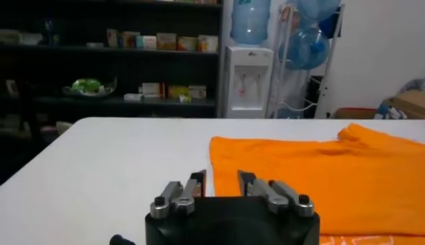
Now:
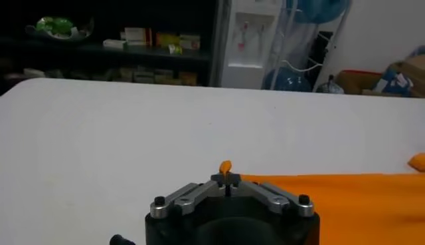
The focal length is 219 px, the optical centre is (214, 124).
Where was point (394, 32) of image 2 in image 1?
[380, 73]
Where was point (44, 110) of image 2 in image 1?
[96, 136]
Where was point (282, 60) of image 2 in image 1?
[280, 102]
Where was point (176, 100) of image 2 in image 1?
[186, 128]
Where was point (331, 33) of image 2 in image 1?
[321, 77]
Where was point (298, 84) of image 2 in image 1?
hidden
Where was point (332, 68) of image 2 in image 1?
[327, 107]
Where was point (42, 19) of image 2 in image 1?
[77, 81]
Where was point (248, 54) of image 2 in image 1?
[248, 98]
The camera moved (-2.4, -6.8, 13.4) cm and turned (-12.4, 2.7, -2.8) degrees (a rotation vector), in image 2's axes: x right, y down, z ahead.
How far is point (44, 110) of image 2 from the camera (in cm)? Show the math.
In image 1: (96, 136)
Lens distortion: small
With the camera's turn undone = (96, 136) rotated by (12.4, -2.7, 2.8) degrees = (81, 82)
Parallax in x = 81 − 44 = 37 px
Pixels from centre = 81 − 214 = -133 px
Depth = (focal length × move right − pixels from centre × move ahead) ÷ parallax = (219 × (-2.4) − (-133) × 13.4) ÷ 37 = (-525.6 − (-1782.2)) ÷ 37 = 1256.6 ÷ 37 = 34.0 cm
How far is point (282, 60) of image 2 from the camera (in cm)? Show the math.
In image 1: (280, 102)
Lens distortion: small
With the camera's turn undone = (280, 102) rotated by (12.4, -2.7, 2.8) degrees = (274, 56)
Parallax in x = 274 − 282 = -8 px, too small to triangulate
Estimated depth ≈ 181.9 cm
